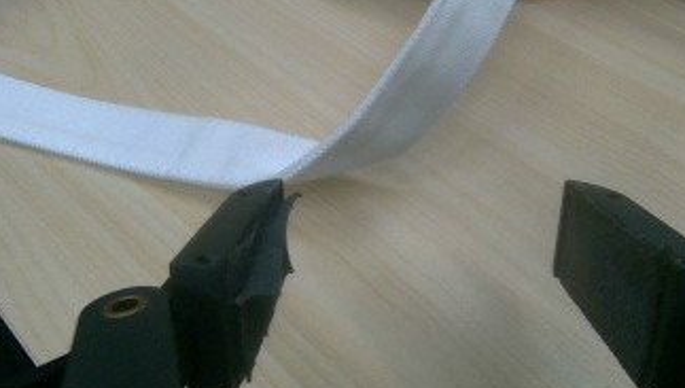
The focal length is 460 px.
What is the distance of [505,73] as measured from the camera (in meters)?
0.164

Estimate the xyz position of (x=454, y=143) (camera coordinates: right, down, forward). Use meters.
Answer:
(0.038, -0.017, 0.152)

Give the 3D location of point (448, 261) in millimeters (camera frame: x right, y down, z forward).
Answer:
(31, 20, 134)

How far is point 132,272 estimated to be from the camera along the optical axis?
0.143 metres

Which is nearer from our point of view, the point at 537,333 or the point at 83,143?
the point at 537,333

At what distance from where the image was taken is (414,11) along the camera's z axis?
0.182m

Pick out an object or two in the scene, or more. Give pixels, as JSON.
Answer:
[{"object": "strap", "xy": [408, 83]}]

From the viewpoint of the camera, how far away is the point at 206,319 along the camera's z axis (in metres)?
0.067

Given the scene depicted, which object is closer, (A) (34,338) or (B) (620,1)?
(A) (34,338)

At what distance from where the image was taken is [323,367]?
0.125 metres

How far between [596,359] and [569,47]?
0.112 m

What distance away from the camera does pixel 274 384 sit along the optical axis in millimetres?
124

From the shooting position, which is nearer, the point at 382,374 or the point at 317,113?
the point at 382,374

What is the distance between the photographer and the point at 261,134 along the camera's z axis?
15.7 centimetres

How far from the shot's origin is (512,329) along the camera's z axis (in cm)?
12.5

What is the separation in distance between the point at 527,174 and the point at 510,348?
5.5cm

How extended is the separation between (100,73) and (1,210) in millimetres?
60

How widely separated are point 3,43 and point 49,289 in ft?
0.373
